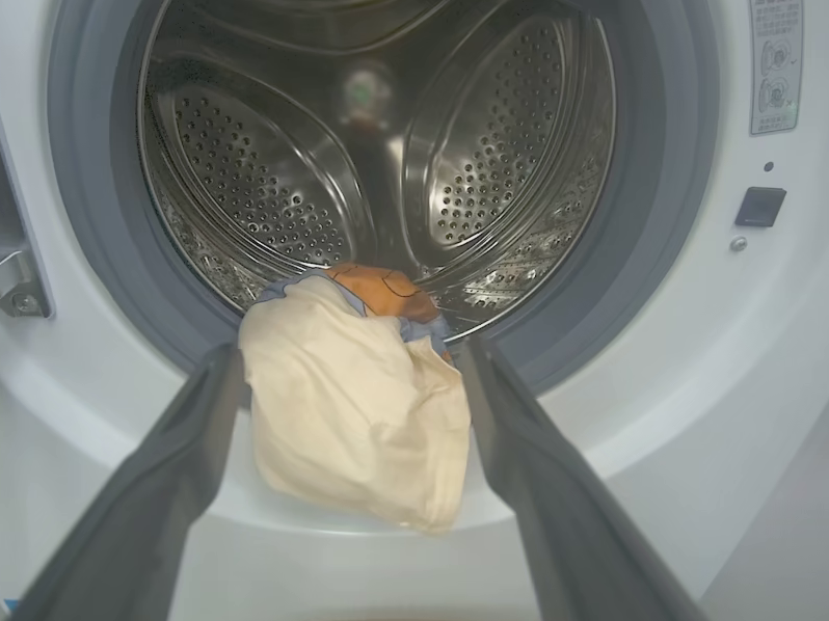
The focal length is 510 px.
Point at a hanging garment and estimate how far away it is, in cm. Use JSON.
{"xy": [356, 420], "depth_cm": 31.0}
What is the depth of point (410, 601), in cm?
40.9
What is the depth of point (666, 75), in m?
0.239
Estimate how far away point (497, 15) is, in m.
0.552
